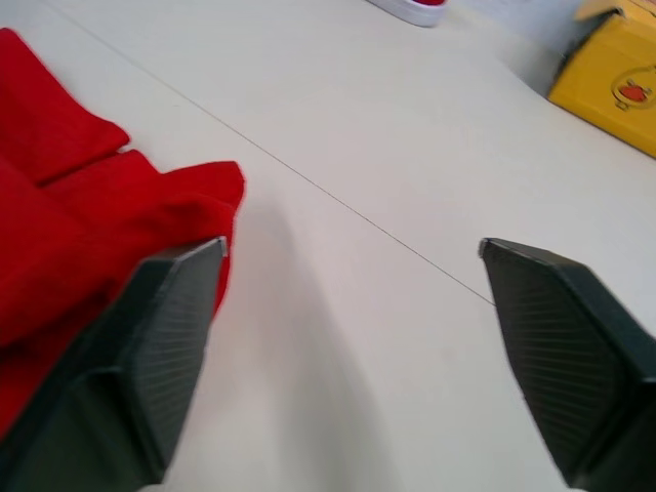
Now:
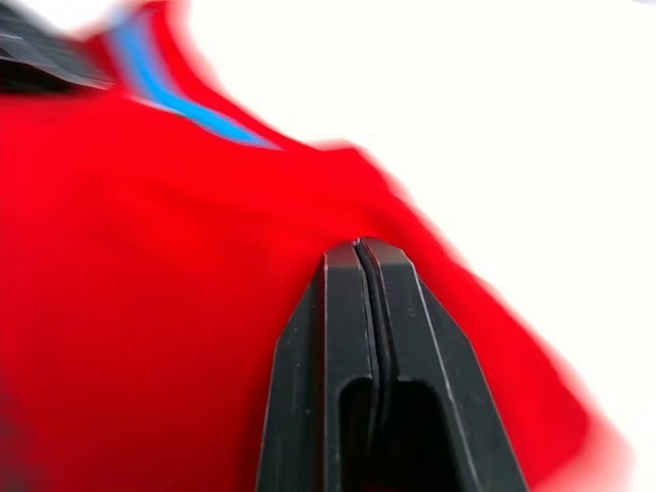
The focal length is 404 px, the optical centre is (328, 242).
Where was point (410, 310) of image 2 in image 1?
on the gripper
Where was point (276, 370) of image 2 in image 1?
on the gripper
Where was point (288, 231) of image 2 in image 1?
out of view
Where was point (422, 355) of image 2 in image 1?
on the gripper
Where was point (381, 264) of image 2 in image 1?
moved
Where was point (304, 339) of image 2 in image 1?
on the gripper
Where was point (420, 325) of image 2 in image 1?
on the gripper
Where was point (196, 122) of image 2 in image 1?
out of view
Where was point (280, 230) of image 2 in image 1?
out of view
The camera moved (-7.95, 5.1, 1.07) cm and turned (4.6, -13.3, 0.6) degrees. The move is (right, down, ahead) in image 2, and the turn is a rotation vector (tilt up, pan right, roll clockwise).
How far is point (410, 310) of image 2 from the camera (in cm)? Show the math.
Same point in image 1: it moves with the camera, so can't triangulate
Estimated depth ≈ 6.4 cm
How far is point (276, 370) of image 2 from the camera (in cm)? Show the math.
Same point in image 1: it moves with the camera, so can't triangulate
Estimated depth ≈ 5.9 cm
